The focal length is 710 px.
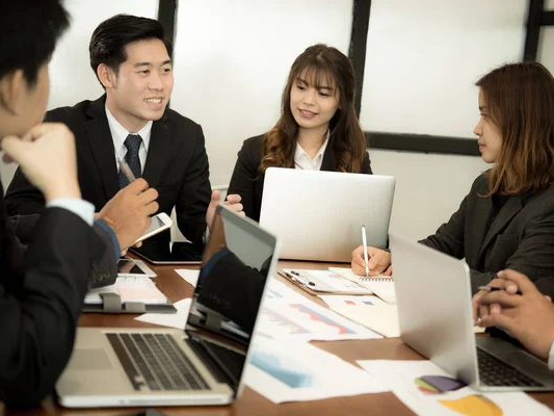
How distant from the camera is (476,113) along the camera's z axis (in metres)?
4.53

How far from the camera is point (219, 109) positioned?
412cm

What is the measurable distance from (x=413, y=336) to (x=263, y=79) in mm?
2837

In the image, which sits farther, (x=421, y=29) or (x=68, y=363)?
(x=421, y=29)

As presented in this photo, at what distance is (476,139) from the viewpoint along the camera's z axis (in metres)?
4.49

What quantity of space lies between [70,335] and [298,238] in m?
1.40

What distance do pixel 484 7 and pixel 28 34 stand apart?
386cm

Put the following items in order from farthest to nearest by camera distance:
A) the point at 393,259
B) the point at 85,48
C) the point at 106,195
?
1. the point at 85,48
2. the point at 106,195
3. the point at 393,259

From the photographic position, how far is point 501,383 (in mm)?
1371

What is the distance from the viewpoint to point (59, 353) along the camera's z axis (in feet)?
3.47

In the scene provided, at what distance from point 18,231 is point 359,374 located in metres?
1.07

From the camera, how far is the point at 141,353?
1.32 m

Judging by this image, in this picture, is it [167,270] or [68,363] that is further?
[167,270]

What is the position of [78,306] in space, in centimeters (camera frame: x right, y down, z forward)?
(-31, 15, 110)

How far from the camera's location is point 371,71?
4.33 m

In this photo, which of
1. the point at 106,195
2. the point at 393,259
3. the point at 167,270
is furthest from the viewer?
the point at 106,195

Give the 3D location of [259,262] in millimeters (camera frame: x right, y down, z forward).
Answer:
(-30, 92, 1199)

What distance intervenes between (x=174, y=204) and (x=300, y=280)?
3.57ft

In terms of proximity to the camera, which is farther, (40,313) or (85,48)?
(85,48)

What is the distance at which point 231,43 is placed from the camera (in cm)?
408

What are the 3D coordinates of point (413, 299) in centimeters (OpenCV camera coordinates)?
(29, 20, 153)

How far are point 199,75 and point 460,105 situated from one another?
1676 mm

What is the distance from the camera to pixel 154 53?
2.93 meters
